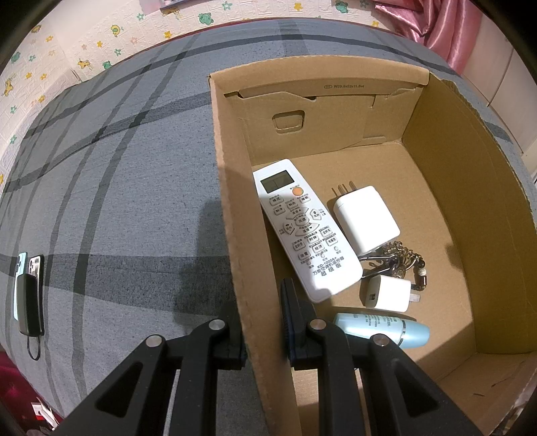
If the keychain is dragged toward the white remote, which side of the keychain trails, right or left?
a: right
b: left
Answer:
a: right
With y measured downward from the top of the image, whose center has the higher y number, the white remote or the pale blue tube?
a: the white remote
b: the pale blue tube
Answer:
b: the pale blue tube
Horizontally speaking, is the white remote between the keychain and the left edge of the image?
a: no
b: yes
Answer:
b: yes
